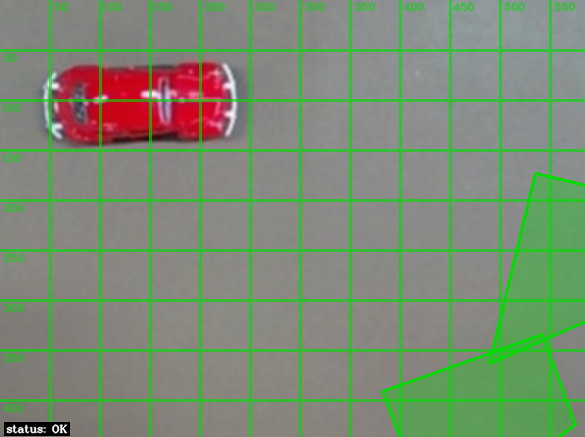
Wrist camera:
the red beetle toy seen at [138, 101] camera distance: 50.7 centimetres
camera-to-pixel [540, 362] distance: 57.5 centimetres
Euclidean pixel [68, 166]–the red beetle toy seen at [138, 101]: 6.6 centimetres
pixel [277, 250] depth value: 55.0 centimetres
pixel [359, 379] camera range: 56.3 centimetres
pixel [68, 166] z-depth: 53.1 centimetres
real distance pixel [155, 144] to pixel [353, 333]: 17.8 centimetres
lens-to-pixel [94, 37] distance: 52.7 centimetres
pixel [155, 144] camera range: 53.7 centimetres
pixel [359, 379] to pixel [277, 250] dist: 10.4 centimetres
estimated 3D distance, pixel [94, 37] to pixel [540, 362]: 35.9 centimetres
